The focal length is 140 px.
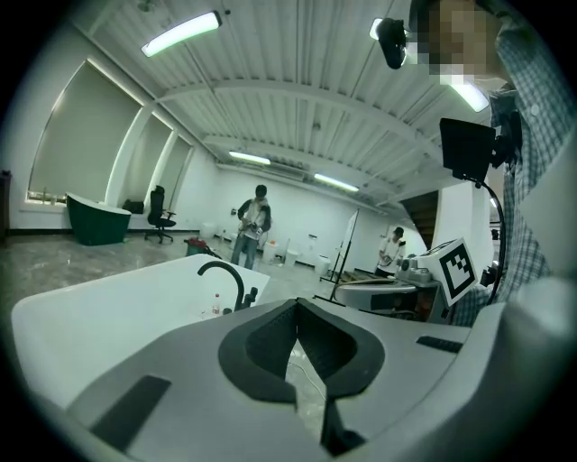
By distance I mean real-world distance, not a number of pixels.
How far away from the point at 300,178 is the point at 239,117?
2315 millimetres

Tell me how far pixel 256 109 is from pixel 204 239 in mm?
3765

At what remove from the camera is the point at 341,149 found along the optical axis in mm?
2503

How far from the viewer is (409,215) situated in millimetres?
3231

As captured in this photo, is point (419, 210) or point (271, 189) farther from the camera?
point (271, 189)

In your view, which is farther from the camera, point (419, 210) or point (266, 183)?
point (266, 183)

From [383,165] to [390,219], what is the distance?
9.490ft

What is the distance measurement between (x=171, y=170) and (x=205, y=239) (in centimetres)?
222.2

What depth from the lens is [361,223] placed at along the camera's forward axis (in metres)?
4.53

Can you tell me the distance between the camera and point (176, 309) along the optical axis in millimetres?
810

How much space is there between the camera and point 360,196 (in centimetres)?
437.7

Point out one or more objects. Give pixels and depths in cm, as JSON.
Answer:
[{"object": "spout", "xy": [236, 276], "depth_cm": 48.3}]

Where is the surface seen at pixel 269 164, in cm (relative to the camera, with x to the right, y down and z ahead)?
(-71.8, -199.1, 388.8)

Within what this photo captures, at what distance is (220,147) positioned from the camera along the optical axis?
363.4cm

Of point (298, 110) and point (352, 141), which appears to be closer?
point (298, 110)

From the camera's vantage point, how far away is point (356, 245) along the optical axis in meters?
4.54

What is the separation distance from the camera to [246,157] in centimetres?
333.5

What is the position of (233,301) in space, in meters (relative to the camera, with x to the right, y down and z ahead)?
(-0.558, 0.684, 1.151)
